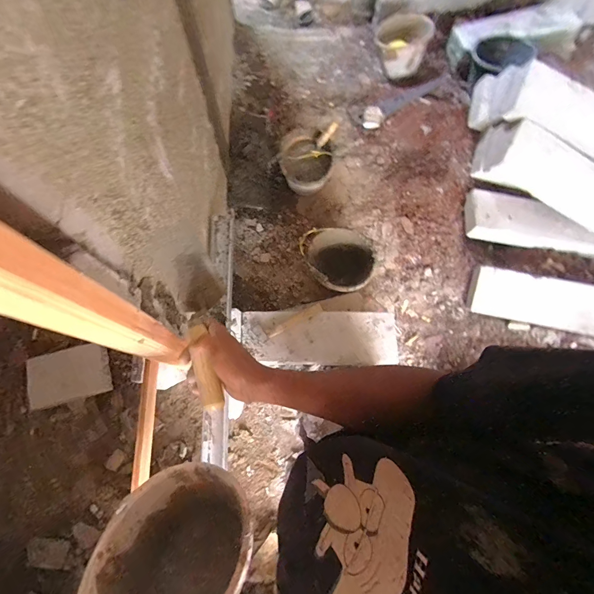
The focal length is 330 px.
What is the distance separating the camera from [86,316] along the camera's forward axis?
44.1 cm

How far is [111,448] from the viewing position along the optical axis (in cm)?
123.9

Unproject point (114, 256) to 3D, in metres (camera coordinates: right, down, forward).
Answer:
(-0.305, -0.068, 0.545)

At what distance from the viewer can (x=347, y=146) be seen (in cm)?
158.6

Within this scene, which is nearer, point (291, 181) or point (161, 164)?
point (161, 164)

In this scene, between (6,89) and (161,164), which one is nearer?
(6,89)

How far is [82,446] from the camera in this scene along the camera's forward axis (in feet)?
4.068

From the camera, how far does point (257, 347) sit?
1.217 metres

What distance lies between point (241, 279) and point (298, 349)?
15.80 inches

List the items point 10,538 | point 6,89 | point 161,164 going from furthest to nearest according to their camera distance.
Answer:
point 10,538
point 161,164
point 6,89

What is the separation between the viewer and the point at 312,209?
153.6 centimetres

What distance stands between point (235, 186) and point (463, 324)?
1185 millimetres

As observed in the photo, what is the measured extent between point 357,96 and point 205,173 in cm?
105.3

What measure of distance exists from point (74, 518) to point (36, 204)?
1.276 metres

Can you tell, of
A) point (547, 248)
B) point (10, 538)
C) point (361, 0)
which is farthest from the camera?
point (361, 0)

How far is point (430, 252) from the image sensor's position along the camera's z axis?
1450 millimetres

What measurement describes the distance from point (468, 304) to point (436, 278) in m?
0.173

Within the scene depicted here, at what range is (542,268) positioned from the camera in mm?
1394

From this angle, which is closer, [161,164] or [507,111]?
[161,164]

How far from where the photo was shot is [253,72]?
1722 millimetres

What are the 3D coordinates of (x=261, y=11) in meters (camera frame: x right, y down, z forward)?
(-0.214, -1.708, 1.953)

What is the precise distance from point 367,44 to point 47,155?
1.963 m

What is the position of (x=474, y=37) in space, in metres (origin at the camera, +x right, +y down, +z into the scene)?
(0.824, -1.209, 1.519)
